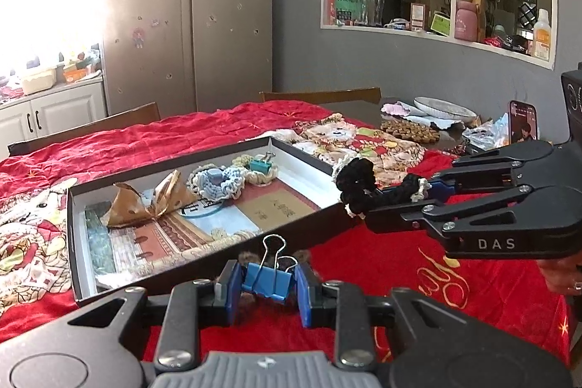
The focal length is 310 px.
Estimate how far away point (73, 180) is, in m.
0.444
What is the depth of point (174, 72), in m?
1.398
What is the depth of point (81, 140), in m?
0.587
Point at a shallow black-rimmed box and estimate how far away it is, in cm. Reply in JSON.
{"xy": [304, 174], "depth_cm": 43.5}
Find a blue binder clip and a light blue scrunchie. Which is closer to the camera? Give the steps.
Blue binder clip: pixel (265, 281), depth ≈ 14.3 cm
Light blue scrunchie: pixel (218, 185), depth ≈ 39.5 cm
Depths: 14.3 < 39.5
Closer: blue binder clip
